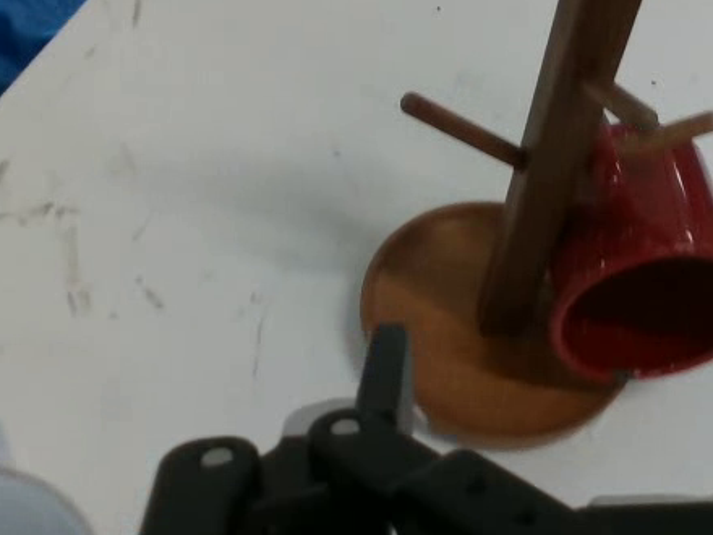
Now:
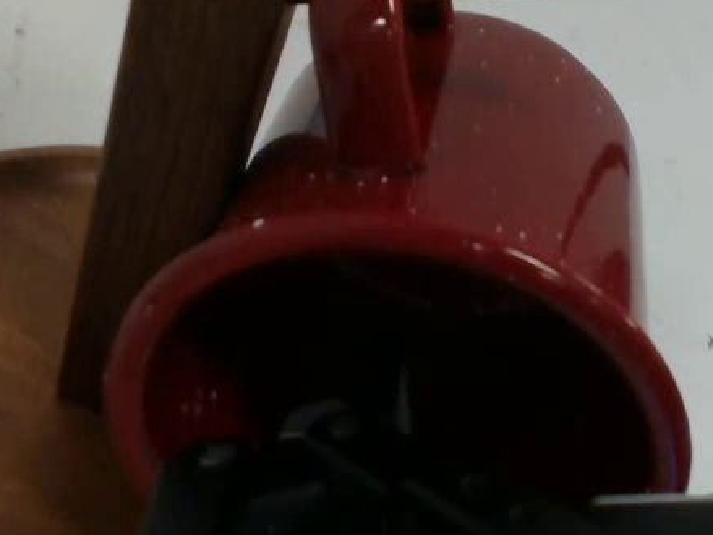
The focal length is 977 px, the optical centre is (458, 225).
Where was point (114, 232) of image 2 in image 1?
[512, 268]
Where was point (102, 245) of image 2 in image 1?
[506, 274]
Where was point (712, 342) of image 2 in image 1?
out of view
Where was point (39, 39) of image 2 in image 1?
[346, 152]
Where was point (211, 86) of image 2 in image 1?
[554, 214]
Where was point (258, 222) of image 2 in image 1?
[602, 264]
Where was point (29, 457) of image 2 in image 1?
[485, 362]
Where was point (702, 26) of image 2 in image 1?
out of view
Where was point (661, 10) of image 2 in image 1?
out of view
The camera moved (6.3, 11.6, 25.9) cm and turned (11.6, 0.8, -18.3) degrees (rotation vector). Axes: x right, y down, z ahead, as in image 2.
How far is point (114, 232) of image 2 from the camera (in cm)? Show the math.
Match in image 1: (512, 268)
Lens distortion: small
Without the rotation = (512, 268) rotated by (-11.6, -0.8, 18.3) degrees = (451, 481)
Disparity in x = 451 - 114 = 337 px
Pixels from centre = 451 - 458 = -7 px
Depth = (focal length * move right - pixels from centre * move ahead) / disparity = (977 * 6.3 - (-7) * 25.9) / 337 = (6155.1 - (-181.3)) / 337 = 6336.4 / 337 = 18.8 cm
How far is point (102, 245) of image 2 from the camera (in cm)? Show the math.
Match in image 1: (506, 274)
Lens distortion: small
Without the rotation = (506, 274) rotated by (-11.6, -0.8, 18.3) degrees = (443, 485)
Disparity in x = 443 - 102 = 341 px
Pixels from centre = 443 - 458 = -15 px
Depth = (focal length * move right - pixels from centre * move ahead) / disparity = (977 * 6.3 - (-15) * 25.9) / 341 = (6155.1 - (-388.5)) / 341 = 6543.6 / 341 = 19.2 cm
